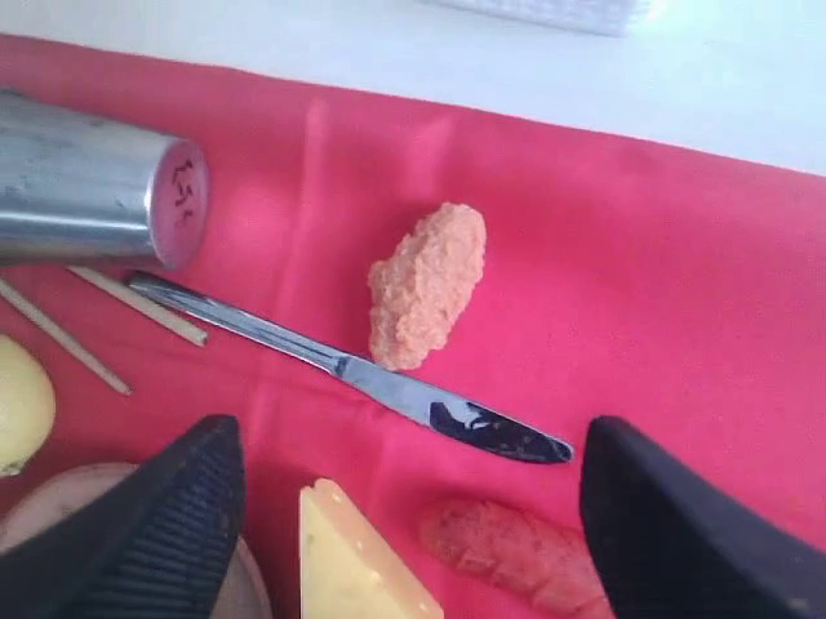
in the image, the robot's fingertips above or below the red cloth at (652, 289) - below
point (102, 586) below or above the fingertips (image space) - below
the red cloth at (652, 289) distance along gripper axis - 128 millimeters
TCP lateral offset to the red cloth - 95 millimeters to the right
